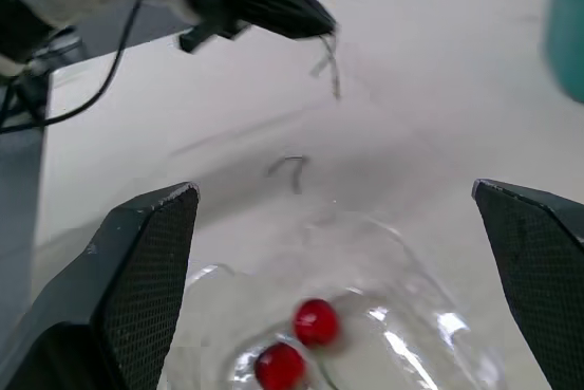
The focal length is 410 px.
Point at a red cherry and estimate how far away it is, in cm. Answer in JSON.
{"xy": [279, 366], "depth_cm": 25.2}
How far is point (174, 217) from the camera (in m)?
0.085
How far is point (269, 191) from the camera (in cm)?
39.4
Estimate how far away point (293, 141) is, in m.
0.448
